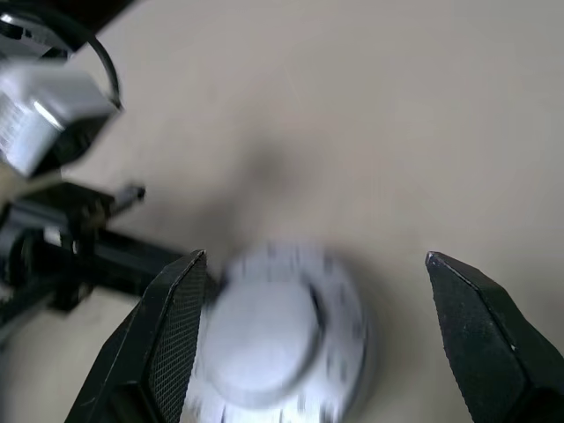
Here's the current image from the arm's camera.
* **depth to the surface at column 160, row 289:** 0.079m
* **the surface at column 309, row 396–the surface at column 354, row 319 distance:** 0.036m
* **farther of the surface at column 127, row 397 and the surface at column 56, row 281:** the surface at column 56, row 281
* **measured depth of the surface at column 354, row 319:** 0.150m
* **the surface at column 309, row 396 distance to camera:** 0.138m
* **closest to lens, the surface at column 25, row 247 or the surface at column 272, row 211:** the surface at column 25, row 247
* **straight-line distance the surface at column 272, row 211 to the surface at column 127, row 397:** 0.187m
